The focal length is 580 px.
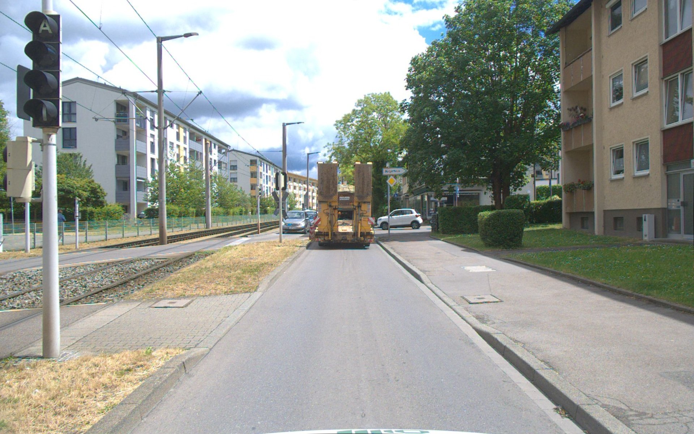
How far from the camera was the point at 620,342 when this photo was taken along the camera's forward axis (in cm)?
617

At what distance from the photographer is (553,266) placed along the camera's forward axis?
1334 centimetres

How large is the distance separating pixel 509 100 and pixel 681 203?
15607 millimetres

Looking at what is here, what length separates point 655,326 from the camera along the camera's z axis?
700cm

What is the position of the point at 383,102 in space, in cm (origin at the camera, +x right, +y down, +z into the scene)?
(293, -1017, 5600)

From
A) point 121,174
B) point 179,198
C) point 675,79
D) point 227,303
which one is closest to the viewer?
point 227,303

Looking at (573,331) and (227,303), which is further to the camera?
(227,303)

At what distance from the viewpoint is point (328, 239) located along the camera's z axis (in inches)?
963

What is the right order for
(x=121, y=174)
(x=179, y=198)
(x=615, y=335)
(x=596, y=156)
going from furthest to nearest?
1. (x=121, y=174)
2. (x=179, y=198)
3. (x=596, y=156)
4. (x=615, y=335)

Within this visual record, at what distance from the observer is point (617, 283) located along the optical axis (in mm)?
10120

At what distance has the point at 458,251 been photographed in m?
19.9

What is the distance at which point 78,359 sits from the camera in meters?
5.84

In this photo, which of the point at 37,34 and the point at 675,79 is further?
the point at 675,79

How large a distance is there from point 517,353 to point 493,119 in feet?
84.1

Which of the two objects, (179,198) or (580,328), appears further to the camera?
(179,198)

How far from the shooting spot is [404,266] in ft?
54.5

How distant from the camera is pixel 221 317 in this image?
849cm

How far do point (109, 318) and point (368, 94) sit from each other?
5194 centimetres

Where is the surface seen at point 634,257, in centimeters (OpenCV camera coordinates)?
(631, 94, 1308)

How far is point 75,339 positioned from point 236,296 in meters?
3.76

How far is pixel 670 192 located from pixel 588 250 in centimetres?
578

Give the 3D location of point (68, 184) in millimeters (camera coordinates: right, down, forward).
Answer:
(-21374, -2099, 43869)

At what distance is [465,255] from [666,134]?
26.6 feet
